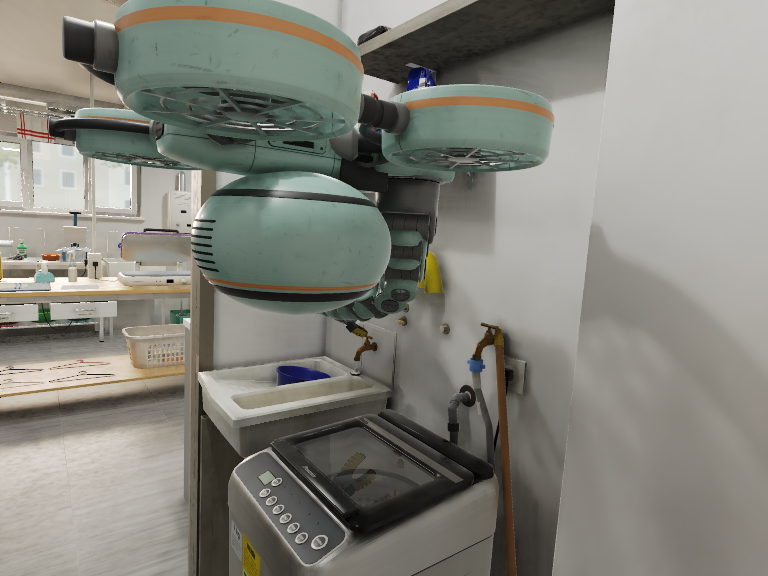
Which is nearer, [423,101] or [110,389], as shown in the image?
[423,101]

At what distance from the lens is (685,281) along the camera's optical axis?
26.31 inches

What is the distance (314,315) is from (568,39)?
129.5 cm

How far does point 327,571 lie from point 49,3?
9.951ft

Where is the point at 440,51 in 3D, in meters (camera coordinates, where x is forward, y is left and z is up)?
(1.247, -0.150, 0.627)

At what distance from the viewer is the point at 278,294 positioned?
27.57 inches

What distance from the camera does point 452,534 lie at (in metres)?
0.976

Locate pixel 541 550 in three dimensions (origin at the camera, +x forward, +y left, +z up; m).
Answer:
(1.139, -0.382, -0.636)

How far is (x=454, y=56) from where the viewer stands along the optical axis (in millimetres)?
1276

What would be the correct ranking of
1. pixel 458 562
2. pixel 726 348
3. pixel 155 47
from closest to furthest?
pixel 155 47 → pixel 726 348 → pixel 458 562

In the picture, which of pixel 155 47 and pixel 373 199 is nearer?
pixel 155 47

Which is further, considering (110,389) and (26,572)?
(110,389)

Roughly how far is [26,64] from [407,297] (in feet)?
13.191

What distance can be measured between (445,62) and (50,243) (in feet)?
18.220

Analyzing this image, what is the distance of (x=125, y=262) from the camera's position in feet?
17.194

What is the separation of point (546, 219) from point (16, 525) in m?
2.548

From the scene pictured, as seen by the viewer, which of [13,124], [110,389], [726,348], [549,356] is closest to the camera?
[726,348]

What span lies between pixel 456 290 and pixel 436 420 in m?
0.408

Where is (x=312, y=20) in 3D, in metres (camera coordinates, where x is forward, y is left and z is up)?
(0.397, 0.060, 0.226)

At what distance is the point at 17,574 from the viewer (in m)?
1.806

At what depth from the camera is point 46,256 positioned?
15.990 feet

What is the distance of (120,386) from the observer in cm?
386.0

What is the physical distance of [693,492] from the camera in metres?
0.666
